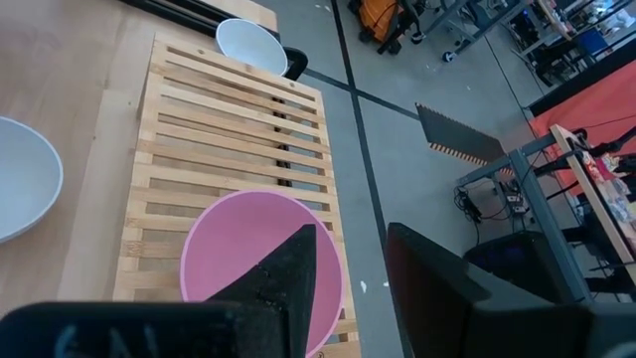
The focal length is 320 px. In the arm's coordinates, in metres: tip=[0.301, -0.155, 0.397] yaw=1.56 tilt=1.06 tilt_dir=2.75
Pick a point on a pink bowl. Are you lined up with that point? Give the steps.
Pink bowl: at (248, 253)
Where the gripper would land if it went straight down: (147, 347)
Offset right in the image ≈ 0.040 m
Offset up in the image ≈ 0.067 m
Image right, in the arm's axes = (cos(yaw), sin(yaw)) = (cos(1.56), sin(1.56)) = (0.011, 1.000)
Image up, in the arm's axes = (-sin(yaw), cos(yaw)) = (-1.000, 0.011)
Move = offset right × image right + offset up × image up = 0.040 × (0.011, 1.000) + 0.067 × (-1.000, 0.011) = (-0.067, 0.041) m
Goal = tip + move = (0.301, -0.155) + (-0.067, 0.041) = (0.234, -0.114) m
Length of the move = √((-0.067)² + 0.041²) = 0.079 m
Lined up (within 0.02 m)? 0.079 ≥ 0.02, so no
